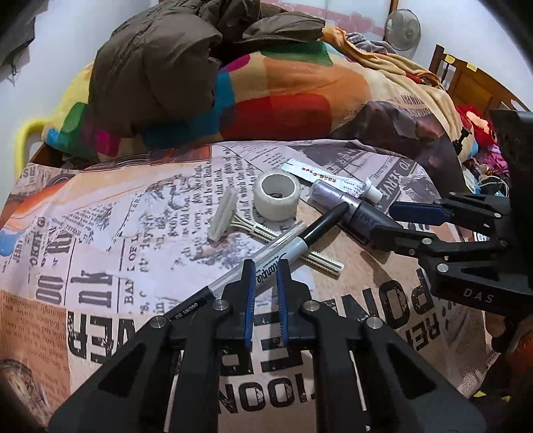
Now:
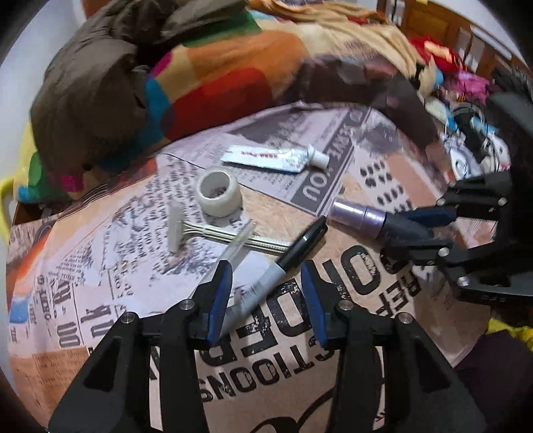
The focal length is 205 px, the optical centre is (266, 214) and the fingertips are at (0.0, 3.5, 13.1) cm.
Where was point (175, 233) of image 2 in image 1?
[223, 221]
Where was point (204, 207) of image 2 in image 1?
[258, 205]
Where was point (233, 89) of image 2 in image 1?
[297, 109]
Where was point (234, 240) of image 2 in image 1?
[284, 246]
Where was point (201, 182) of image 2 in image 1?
[264, 179]
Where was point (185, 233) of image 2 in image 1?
[231, 226]
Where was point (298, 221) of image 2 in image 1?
[346, 244]
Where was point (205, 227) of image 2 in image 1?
[256, 226]
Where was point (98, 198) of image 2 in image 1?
[135, 165]
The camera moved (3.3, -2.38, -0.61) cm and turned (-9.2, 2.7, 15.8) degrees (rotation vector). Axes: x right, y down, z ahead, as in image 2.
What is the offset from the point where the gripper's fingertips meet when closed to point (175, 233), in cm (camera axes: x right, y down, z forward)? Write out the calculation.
Match in image 1: (223, 221)
Lens distortion: too large to triangulate
Depth by eye ≈ 15.3 cm
Right of the camera ≈ -7.4 cm
Down from the camera ≈ 1.5 cm
Offset = (right, down, depth) - fingertips = (-7.4, 1.5, 15.3) - (0.0, 3.5, 13.1) = (-7.4, -2.0, 2.2) cm
Between the fingers? no
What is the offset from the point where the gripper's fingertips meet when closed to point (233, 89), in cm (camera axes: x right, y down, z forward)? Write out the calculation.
Match in image 1: (297, 109)
Lens distortion: too large to triangulate
Depth by eye ≈ 25.7 cm
Right of the camera ≈ -4.9 cm
Down from the camera ≈ -18.4 cm
Offset = (right, down, depth) - fingertips = (-4.9, -18.4, 25.7) - (0.0, 3.5, 13.1) = (-4.9, -21.9, 12.6) cm
Between the fingers? no
